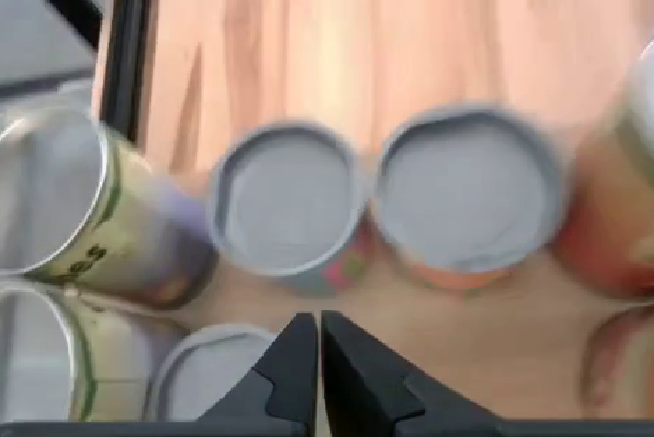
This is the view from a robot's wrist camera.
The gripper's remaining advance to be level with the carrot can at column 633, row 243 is 3.4 centimetres.
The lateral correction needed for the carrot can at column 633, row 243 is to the right.
